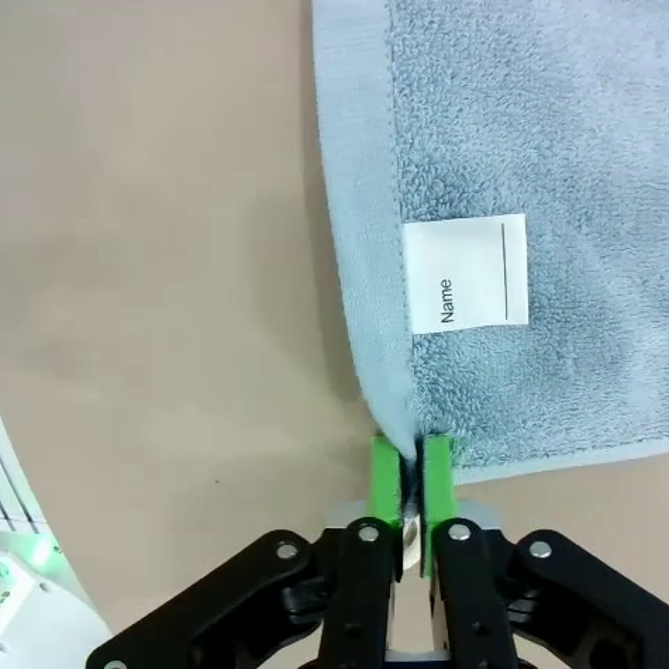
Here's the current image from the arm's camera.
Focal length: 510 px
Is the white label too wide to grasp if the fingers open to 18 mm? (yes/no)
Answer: Yes.
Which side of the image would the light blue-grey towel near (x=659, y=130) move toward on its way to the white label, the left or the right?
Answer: left
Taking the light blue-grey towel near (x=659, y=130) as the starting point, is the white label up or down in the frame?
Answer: down
